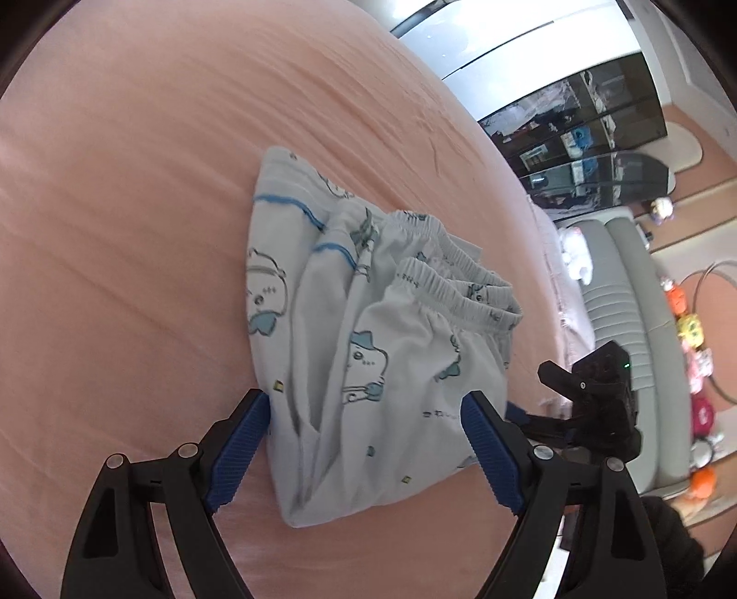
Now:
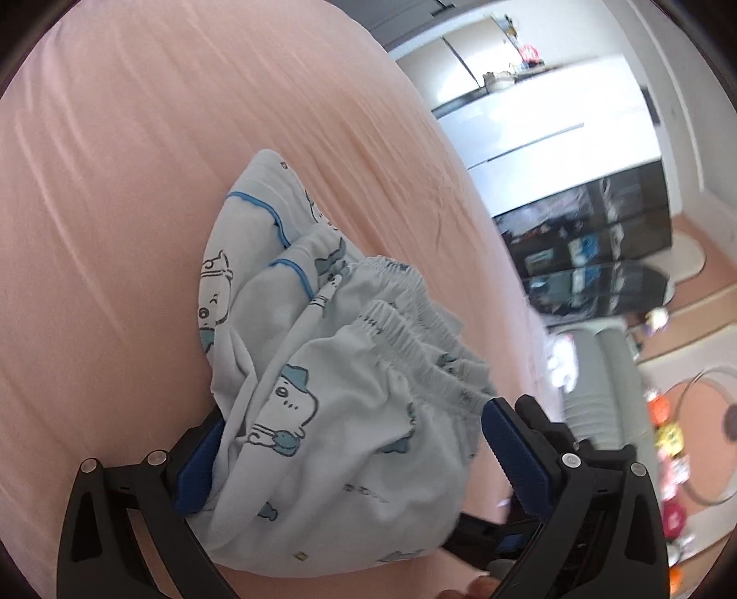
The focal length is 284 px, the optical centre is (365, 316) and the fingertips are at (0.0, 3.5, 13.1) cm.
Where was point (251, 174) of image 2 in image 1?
[267, 173]
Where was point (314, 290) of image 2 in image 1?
[355, 260]
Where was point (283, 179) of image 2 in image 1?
[298, 170]
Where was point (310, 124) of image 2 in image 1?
[292, 95]
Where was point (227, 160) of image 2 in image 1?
[236, 163]
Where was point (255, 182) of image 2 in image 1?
[275, 181]
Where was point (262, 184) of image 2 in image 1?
[282, 181]
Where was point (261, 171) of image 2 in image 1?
[276, 168]
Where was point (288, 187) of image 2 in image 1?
[304, 176]
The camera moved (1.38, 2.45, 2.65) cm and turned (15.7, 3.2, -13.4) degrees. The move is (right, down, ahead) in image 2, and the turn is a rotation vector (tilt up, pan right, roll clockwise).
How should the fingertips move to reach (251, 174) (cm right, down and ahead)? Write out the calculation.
Match in image 1: (267, 173)
Lens distortion: large, but it mostly cancels out here
With the camera's turn undone = (267, 173) rotated by (-15.7, -3.2, 13.4) degrees = (284, 240)
Parallax in y = 240 − 174 = 66 px
Pixels from centre = 240 − 316 = -76 px
Depth = (focal length × move down − pixels from centre × move ahead) ÷ parallax = (284 × 2.45 − (-76) × 2.65) ÷ 66 = (695.8 − (-201.4)) ÷ 66 = 897.2 ÷ 66 = 13.6 cm
Right of the camera ≈ -6.4 cm
Down from the camera ≈ -8.0 cm
Offset = (right, down, depth) − fingertips = (-6.4, -8.0, 13.6) − (0.0, 3.5, 13.1) = (-6.4, -11.5, 0.5) cm
Would the fingertips close on that exact spot? no
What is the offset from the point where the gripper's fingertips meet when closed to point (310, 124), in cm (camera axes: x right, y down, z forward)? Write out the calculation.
Match in image 1: (292, 95)
Lens distortion: too large to triangulate
Depth by eye ≈ 22.6 cm
Right of the camera ≈ -5.3 cm
Down from the camera ≈ -18.6 cm
Offset = (right, down, depth) − fingertips = (-5.3, -18.6, 22.6) − (0.0, 3.5, 13.1) = (-5.3, -22.1, 9.5) cm
Would the fingertips close on that exact spot? no
